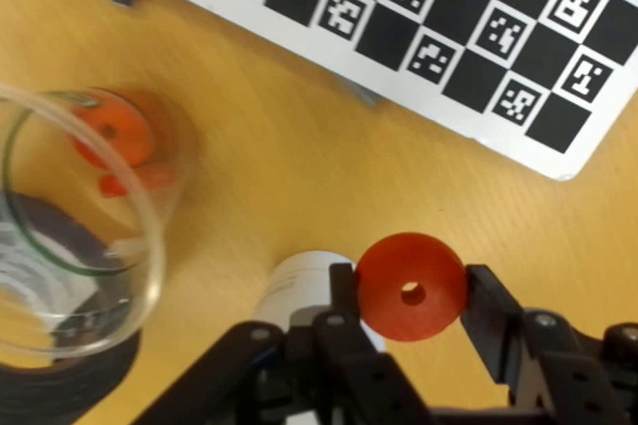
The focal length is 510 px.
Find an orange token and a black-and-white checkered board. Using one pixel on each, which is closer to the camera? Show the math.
Orange token: at (410, 268), depth ≈ 15.9 cm
Black-and-white checkered board: at (514, 56), depth ≈ 20.4 cm
Comparison: 15.9 < 20.4
Closer to the camera: orange token
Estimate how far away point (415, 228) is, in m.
0.263
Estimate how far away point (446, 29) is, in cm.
20.1
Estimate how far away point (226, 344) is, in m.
0.115
